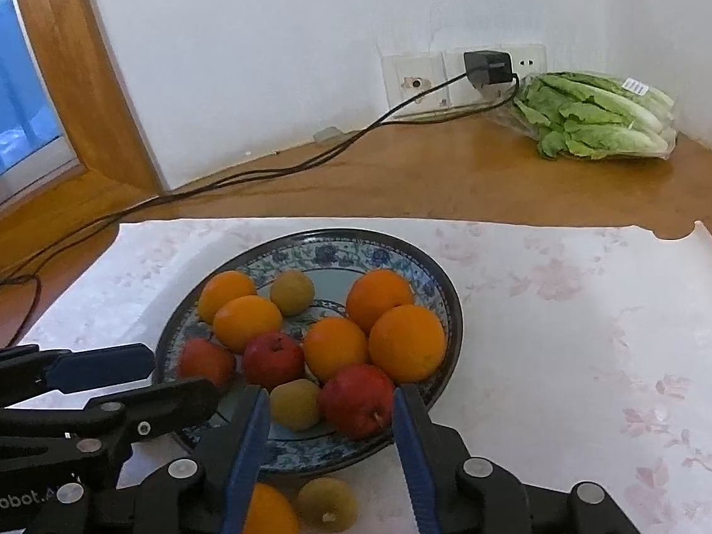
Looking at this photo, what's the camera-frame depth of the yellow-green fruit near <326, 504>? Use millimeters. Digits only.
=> 133
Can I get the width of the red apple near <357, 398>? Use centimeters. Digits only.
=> 3.2
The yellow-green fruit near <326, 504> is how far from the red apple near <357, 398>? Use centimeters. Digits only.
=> 4.4
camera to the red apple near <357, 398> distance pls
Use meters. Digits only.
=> 0.151
